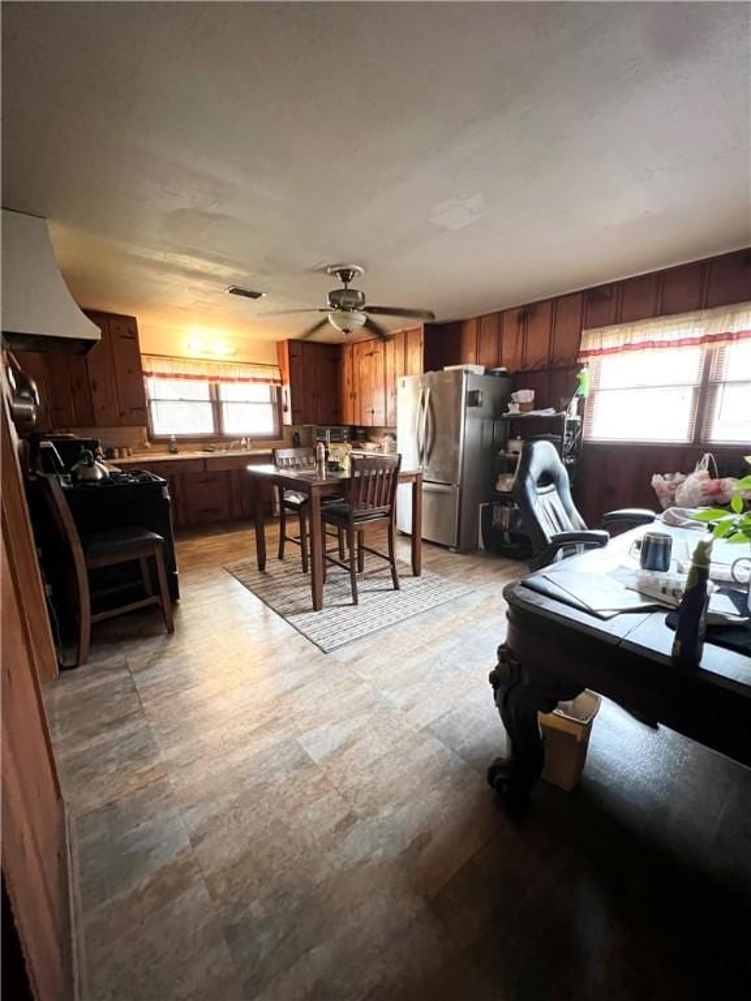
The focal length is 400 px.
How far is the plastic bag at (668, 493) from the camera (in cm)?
288.1
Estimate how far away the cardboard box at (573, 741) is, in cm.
136.9
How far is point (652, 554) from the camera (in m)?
1.27
